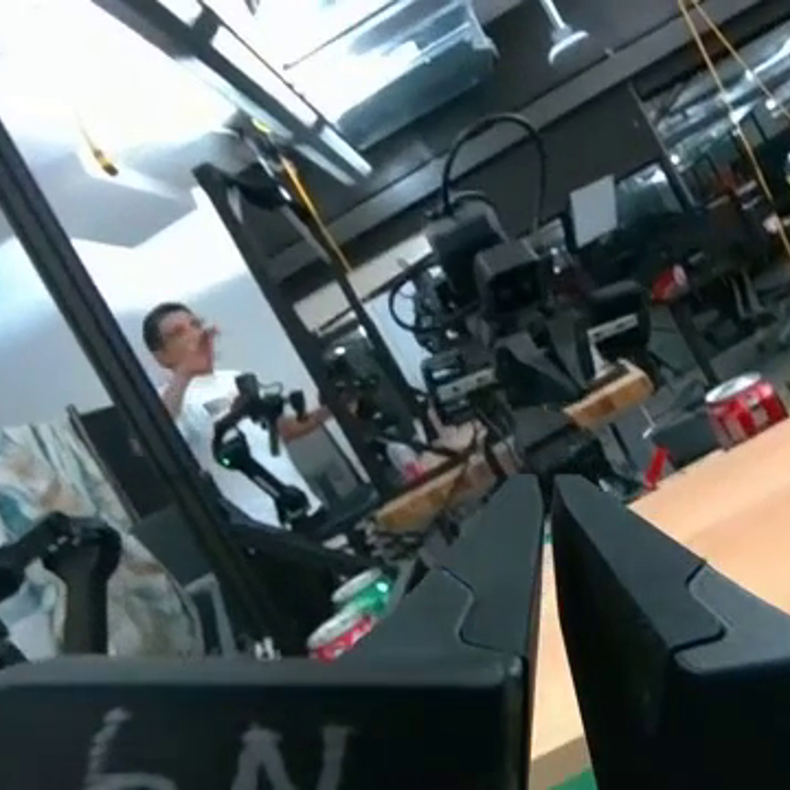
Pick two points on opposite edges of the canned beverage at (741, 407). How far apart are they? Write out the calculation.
True size ≈ 4.7 cm
Edges: (712, 422), (773, 392)
Size in pixels = sqrt((773 - 712)^2 + (422 - 392)^2) = 68 px
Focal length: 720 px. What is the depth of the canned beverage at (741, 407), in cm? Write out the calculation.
Depth = focal length * true size / size in pixels = 720 * 4.7 / 68 = 49.8 cm
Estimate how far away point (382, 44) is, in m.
2.04
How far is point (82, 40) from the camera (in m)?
1.66
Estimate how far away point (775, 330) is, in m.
1.96
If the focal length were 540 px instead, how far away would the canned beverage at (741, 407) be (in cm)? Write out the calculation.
Depth = focal length * true size / size in pixels = 540 * 4.7 / 68 = 37.3 cm
